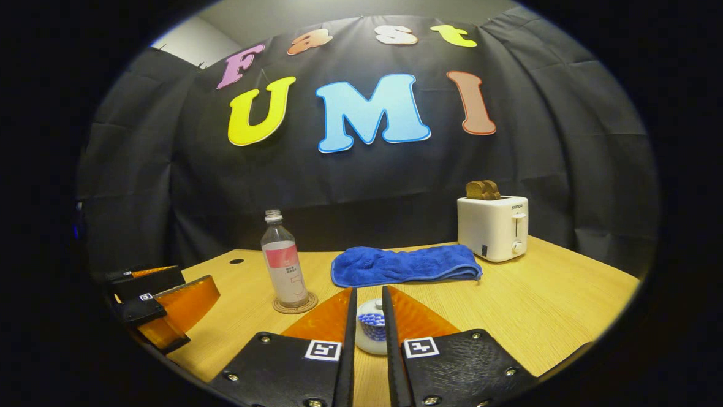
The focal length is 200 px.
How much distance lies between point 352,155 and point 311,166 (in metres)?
0.14

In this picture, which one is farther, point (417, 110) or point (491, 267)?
point (417, 110)

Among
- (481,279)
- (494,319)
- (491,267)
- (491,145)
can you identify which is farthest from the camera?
(491,145)

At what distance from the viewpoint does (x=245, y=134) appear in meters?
0.62

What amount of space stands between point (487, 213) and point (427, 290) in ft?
0.79

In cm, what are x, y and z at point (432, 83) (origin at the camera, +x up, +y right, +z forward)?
(53.5, 27.5, 60.1)

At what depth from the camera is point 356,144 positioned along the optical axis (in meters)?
0.63

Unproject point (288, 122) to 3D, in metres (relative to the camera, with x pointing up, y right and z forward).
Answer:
(0.348, -0.275, 0.649)

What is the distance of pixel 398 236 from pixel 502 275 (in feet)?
1.22

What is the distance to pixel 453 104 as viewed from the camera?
594mm

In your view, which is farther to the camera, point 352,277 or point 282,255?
point 352,277

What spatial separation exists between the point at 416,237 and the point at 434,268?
254 mm

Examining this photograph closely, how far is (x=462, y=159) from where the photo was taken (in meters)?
0.60

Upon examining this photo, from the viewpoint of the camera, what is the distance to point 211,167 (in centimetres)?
61.1

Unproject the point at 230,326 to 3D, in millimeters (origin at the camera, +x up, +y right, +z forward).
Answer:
(-222, -211, 200)

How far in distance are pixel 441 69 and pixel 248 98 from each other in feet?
2.72

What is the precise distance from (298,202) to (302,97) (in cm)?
47.2

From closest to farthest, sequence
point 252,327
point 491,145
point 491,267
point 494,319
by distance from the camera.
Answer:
1. point 494,319
2. point 252,327
3. point 491,267
4. point 491,145

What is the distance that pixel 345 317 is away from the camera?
0.299 feet

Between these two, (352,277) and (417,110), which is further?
(417,110)

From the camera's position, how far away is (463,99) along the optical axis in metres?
0.59

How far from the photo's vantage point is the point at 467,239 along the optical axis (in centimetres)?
49.1

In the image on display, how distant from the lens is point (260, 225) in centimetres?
66.0
